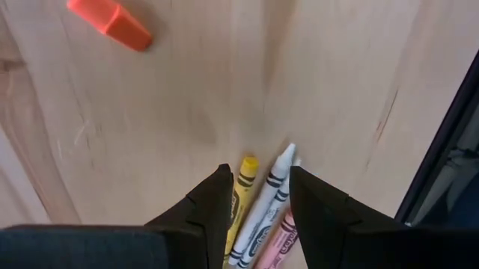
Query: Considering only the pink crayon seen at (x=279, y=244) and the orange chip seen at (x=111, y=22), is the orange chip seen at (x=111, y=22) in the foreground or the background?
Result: the foreground
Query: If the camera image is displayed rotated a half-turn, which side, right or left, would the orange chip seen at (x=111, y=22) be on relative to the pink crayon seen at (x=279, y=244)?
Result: right
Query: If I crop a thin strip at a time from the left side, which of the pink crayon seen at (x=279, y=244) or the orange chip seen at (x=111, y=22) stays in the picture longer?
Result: the pink crayon
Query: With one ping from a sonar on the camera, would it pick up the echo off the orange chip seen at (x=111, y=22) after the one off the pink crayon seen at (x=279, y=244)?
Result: no
